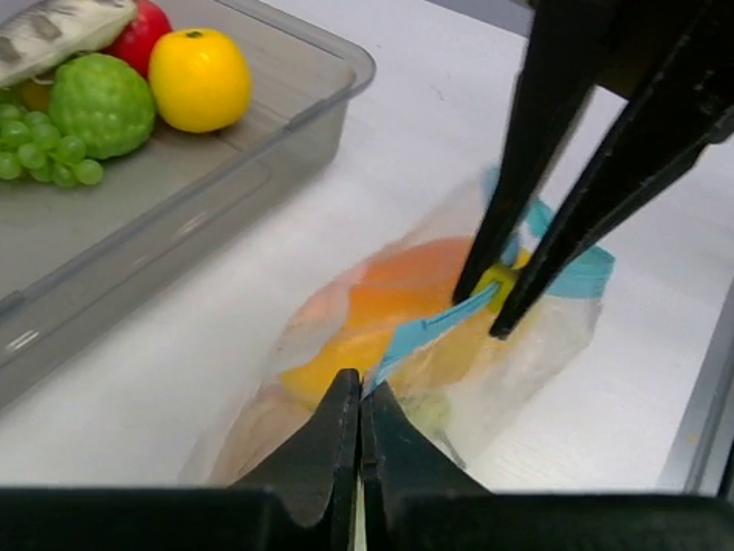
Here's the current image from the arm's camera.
Query: If you nudge a selection box from the yellow fruit at pixel x=200, y=70 to the toy fish on this image using arrow keys, do you press right or left?
Result: left
Query: To slide the yellow fruit at pixel x=200, y=70 toward the centre of the photo, which side of it should you push on, left or right?
Result: left
Query: To keep the toy fish in view, which half of the photo should you cover, the left or right?
Result: right
